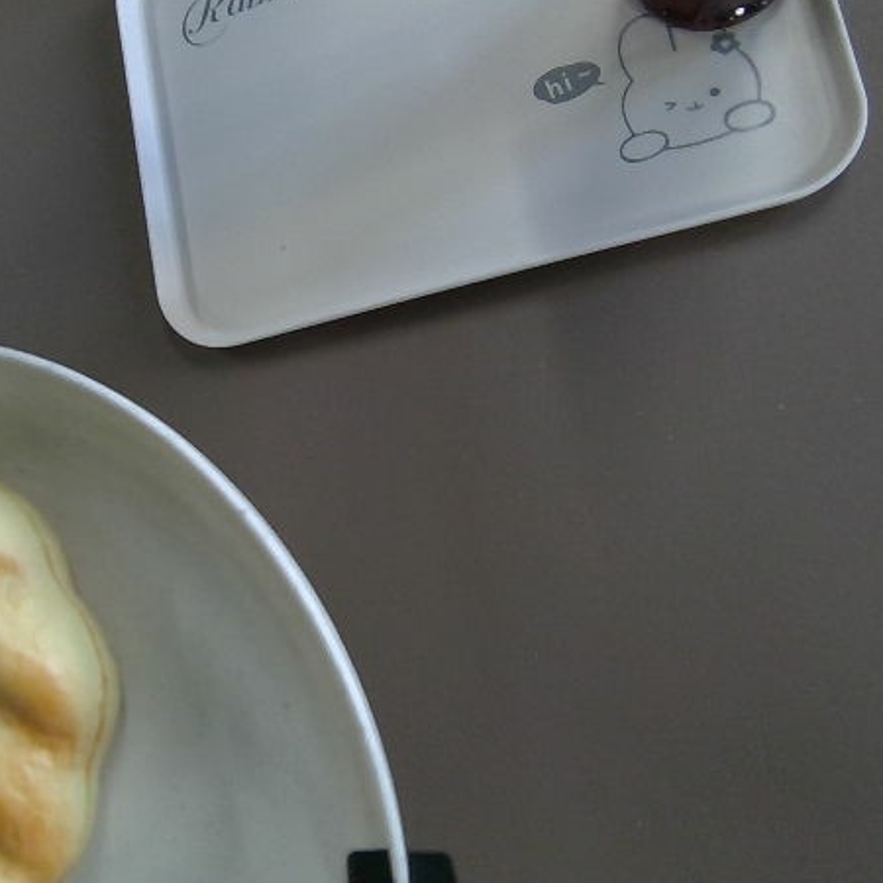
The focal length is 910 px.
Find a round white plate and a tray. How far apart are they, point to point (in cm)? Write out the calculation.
Round white plate: pixel (246, 766), depth ≈ 17.5 cm
Tray: pixel (377, 126), depth ≈ 41.9 cm
Difference across the image ≈ 20.4 cm
Depth difference = 41.9 − 17.5 = 24.4 cm
Total distance = √(difference across the image² + depth difference²) = √(20.4² + 24.4²) = 31.8 cm
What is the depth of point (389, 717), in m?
0.390
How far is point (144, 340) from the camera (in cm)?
45.0
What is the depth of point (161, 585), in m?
0.179
